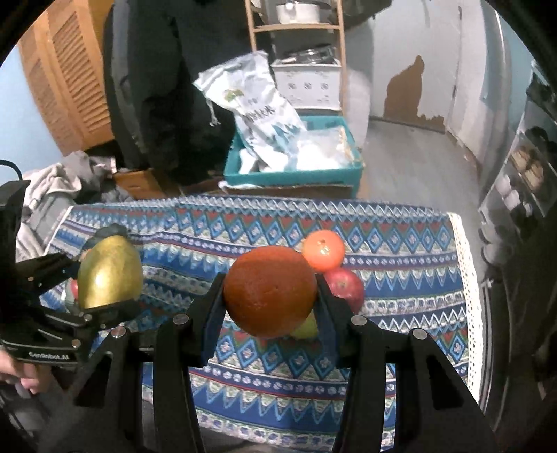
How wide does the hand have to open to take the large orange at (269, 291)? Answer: About 1.7 inches.
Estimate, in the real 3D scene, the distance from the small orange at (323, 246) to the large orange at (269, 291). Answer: About 8.8 inches.
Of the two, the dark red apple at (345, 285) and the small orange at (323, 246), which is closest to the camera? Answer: The dark red apple.
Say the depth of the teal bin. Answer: About 19.4 inches.
